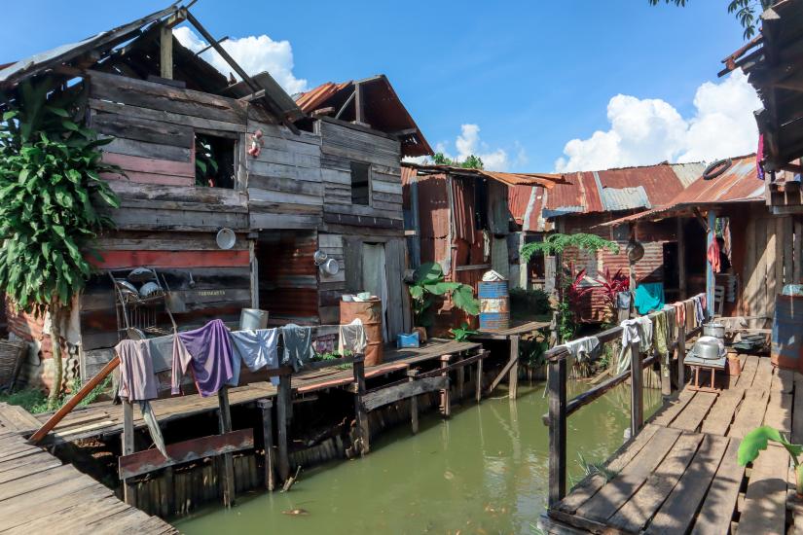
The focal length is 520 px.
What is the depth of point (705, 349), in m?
7.594
